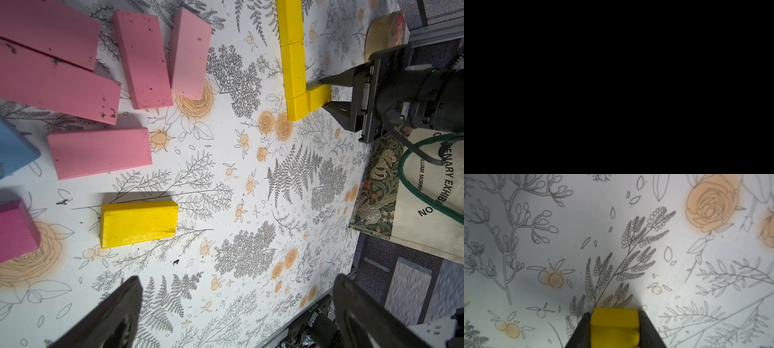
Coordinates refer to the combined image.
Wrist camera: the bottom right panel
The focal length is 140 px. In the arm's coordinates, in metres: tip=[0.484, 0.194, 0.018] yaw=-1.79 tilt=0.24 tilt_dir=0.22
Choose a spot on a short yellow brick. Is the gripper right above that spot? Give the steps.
Short yellow brick: pixel (614, 323)
Spot straight below the gripper: (613, 320)
Gap right in the picture ≈ 0.001 m
Gap up in the picture ≈ 0.007 m, after correcting for the viewing angle (in raw pixels, the point is below the landing spot)
Picture right, in the arm's axes = (cos(yaw), sin(yaw)) = (cos(-1.79), sin(-1.79)) = (-0.217, -0.976)
Picture up, in the arm's axes = (-sin(yaw), cos(yaw)) = (0.976, -0.217)
Move = gap right * picture right + gap up * picture up = 0.001 * (-0.217, -0.976) + 0.007 * (0.976, -0.217) = (0.007, -0.002) m
Target = tip + move = (0.484, 0.194) + (0.007, -0.002) = (0.491, 0.192) m
Distance to move = sqrt(0.007^2 + (-0.002)^2) = 0.007 m
Lined up (within 0.02 m)? 0.007 < 0.02, so yes
